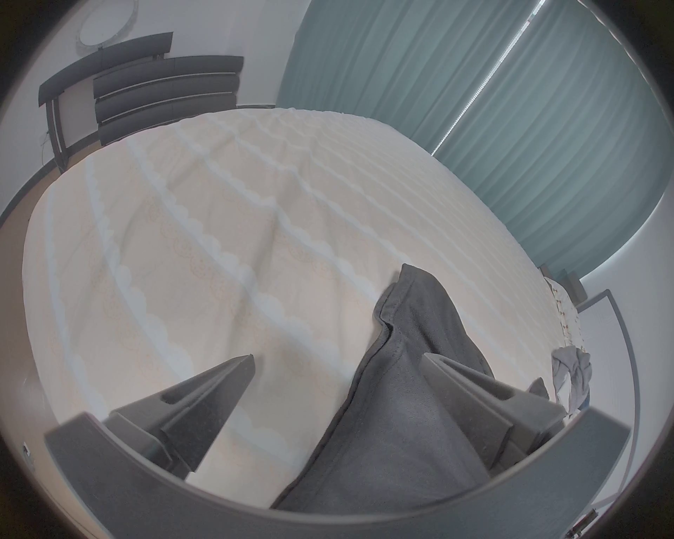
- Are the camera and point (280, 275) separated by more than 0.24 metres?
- no
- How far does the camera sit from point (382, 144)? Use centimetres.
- I'd say 52.5 centimetres.
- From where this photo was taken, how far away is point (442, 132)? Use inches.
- Around 38.4 inches.
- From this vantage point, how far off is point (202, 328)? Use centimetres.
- I'd say 10.6 centimetres.
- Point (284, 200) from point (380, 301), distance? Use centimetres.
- The distance is about 15.6 centimetres.
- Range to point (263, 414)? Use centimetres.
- Depth: 9.6 centimetres.
